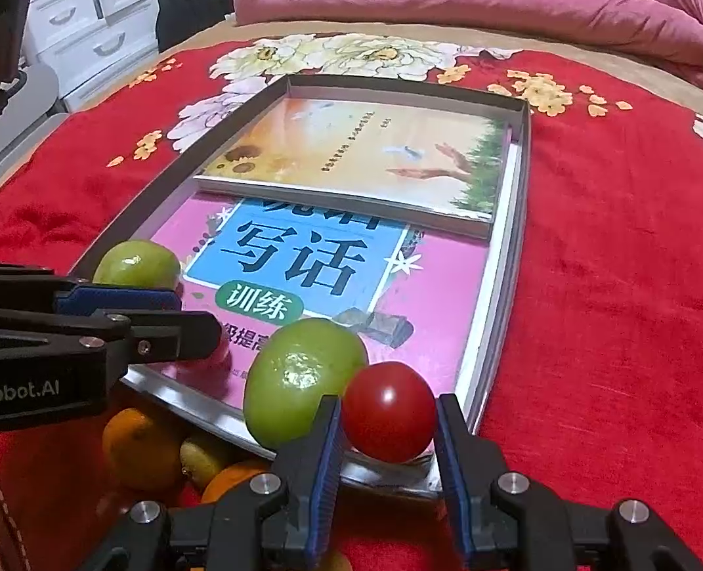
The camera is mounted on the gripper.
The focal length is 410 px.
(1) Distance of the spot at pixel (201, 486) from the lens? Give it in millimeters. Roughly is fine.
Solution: Around 142 millimeters.
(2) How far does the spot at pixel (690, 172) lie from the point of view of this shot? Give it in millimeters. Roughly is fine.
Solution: Around 229 millimeters.
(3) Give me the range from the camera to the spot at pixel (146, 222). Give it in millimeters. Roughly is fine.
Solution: Around 245 millimeters.
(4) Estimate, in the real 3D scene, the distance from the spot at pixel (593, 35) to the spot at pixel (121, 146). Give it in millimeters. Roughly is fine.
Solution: Around 686 millimeters.
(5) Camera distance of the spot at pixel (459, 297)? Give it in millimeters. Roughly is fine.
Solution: Around 196 millimeters.
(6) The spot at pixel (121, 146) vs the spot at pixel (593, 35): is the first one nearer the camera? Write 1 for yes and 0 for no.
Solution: 1
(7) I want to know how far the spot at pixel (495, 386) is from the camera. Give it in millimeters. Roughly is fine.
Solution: Around 159 millimeters.
